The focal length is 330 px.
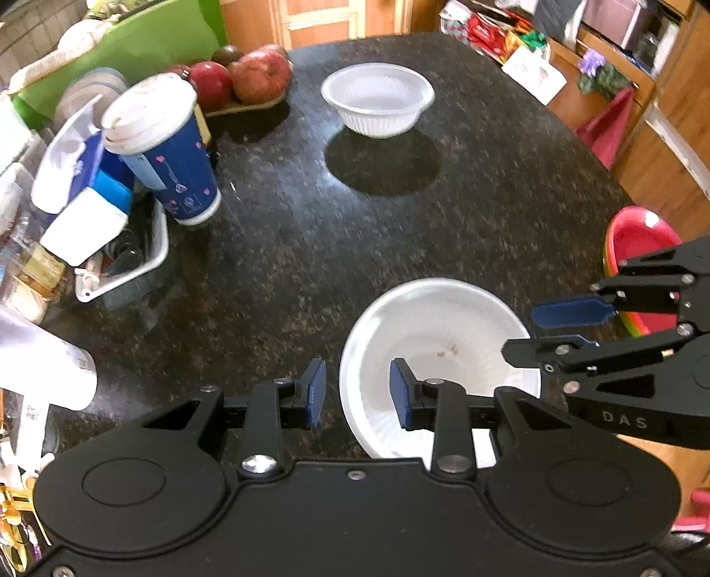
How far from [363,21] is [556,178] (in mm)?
2624

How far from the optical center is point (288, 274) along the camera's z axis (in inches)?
11.69

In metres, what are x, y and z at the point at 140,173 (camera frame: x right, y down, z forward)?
(-0.196, -0.104, 0.236)

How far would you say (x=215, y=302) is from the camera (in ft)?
0.934

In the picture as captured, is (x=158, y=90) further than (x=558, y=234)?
No

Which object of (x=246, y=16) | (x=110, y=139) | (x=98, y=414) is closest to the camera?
(x=110, y=139)

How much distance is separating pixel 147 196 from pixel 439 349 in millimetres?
355

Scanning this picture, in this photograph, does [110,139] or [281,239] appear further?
[281,239]

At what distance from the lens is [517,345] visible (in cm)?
17.0

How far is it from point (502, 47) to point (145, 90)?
218.8 centimetres

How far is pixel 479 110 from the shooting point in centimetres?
41.6

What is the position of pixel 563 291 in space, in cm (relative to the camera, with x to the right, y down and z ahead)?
(20.7, 0.2, 29.1)

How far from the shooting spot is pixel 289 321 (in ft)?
0.913

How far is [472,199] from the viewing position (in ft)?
1.110

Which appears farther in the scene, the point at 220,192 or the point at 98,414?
the point at 220,192

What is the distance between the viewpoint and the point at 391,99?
395 mm

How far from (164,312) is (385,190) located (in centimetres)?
25.8

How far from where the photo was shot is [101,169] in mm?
227

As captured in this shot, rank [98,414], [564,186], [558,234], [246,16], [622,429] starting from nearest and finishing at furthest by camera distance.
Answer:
[622,429]
[98,414]
[558,234]
[564,186]
[246,16]

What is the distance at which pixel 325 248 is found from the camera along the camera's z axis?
309mm

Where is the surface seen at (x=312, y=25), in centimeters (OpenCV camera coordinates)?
(-36.0, -204.2, 192.8)

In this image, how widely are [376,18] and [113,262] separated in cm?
283.2

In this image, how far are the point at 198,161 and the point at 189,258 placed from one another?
9.8 centimetres
